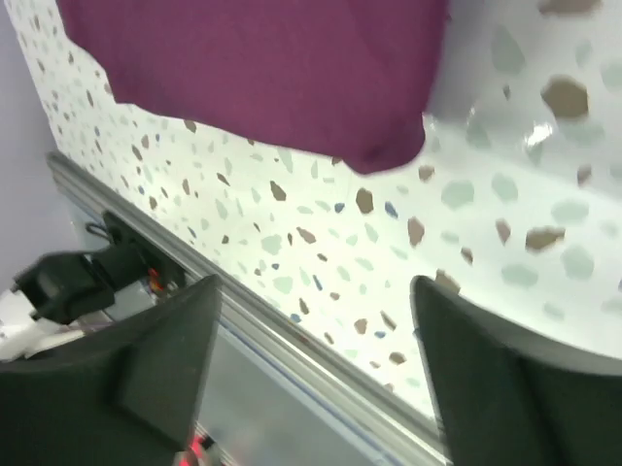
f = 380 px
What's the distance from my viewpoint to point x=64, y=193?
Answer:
About 0.708 meters.
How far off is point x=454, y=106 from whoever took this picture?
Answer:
About 0.198 meters.
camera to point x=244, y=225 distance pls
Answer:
About 0.375 meters.
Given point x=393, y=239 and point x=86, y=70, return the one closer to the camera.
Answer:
Point x=393, y=239.
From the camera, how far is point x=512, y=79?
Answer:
About 0.175 meters.
